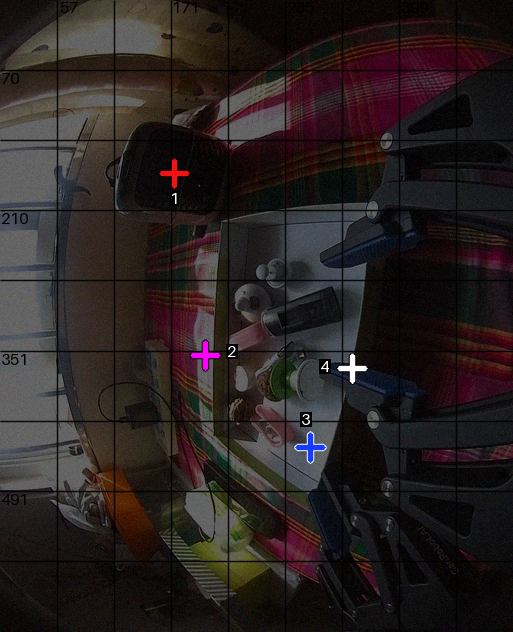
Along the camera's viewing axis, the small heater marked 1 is 21.1 centimetres out.
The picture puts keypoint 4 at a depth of 10.7 centimetres.
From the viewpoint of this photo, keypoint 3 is 20.4 centimetres away.
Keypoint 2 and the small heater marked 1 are 23.2 centimetres apart.
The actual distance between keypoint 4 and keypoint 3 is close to 13.9 centimetres.
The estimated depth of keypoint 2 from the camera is 32.2 centimetres.
